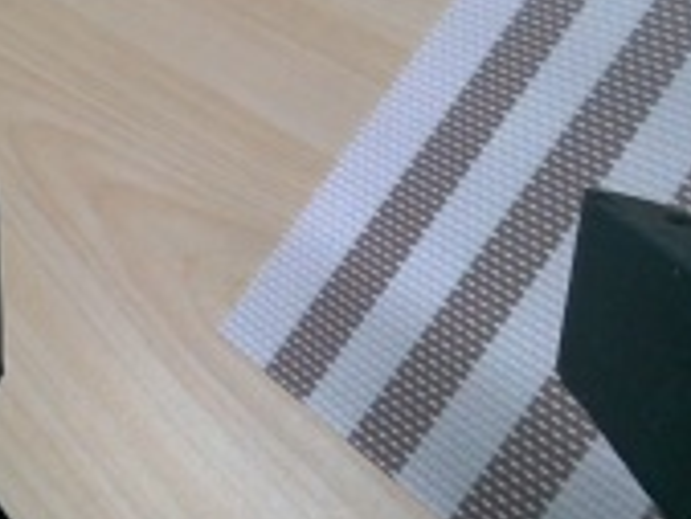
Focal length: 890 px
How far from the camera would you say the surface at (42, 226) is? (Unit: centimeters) I'd say 21.8 centimeters.
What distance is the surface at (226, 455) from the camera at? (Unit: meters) It's about 0.176 meters away.
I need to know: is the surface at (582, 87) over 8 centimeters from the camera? Yes.
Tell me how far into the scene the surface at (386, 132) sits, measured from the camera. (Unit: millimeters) The surface at (386, 132) sits about 186 millimeters away.
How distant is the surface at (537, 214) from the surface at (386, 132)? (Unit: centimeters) Just about 3.6 centimeters.
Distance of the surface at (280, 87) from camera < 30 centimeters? Yes.
